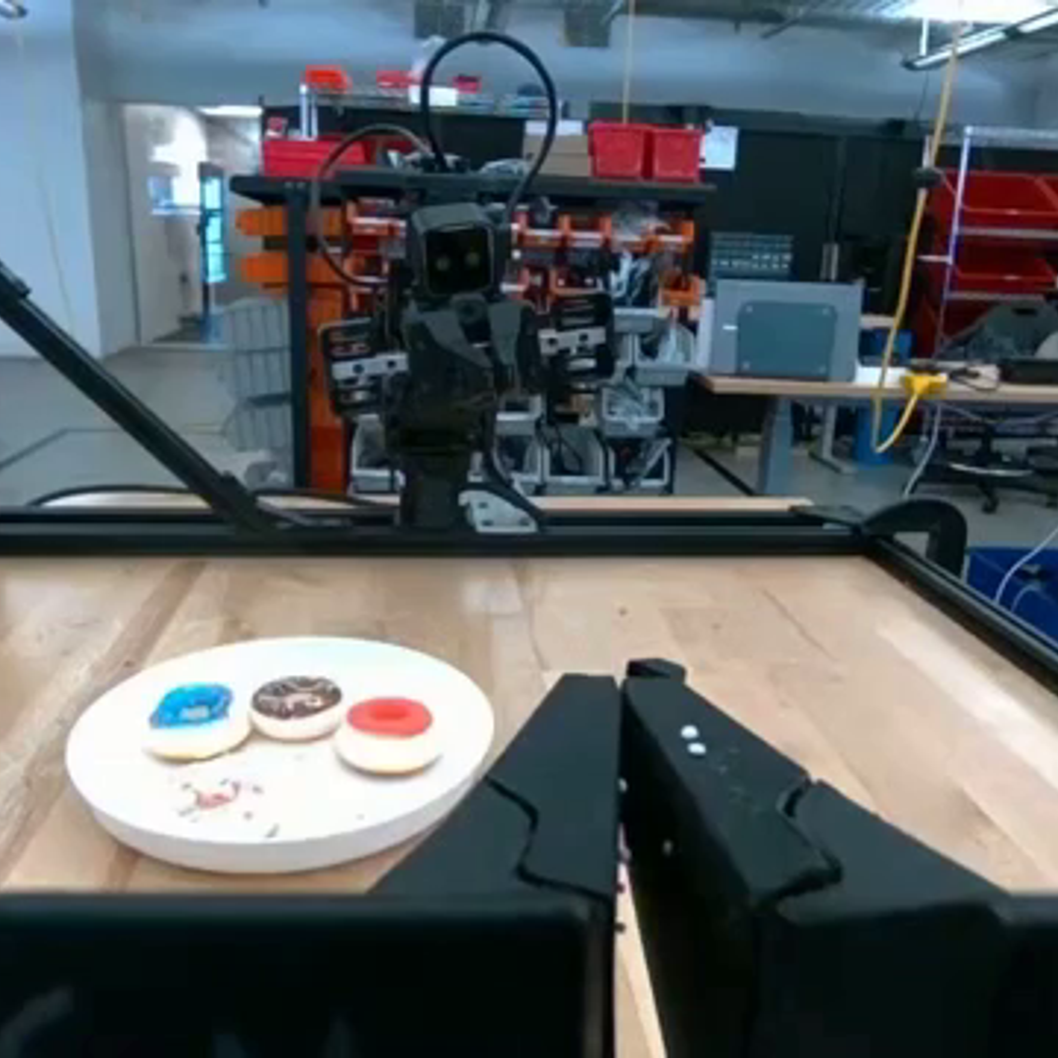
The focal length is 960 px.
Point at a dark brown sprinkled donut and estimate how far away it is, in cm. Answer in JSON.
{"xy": [298, 695], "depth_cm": 49.5}
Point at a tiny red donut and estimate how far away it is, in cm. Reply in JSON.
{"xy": [395, 718], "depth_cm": 46.3}
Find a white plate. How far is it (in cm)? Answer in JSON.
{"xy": [318, 812], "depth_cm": 40.6}
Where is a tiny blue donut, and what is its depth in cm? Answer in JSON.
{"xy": [195, 703], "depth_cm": 46.6}
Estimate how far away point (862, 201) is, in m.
3.67
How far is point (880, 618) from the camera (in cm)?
65.5
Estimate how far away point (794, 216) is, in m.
3.65
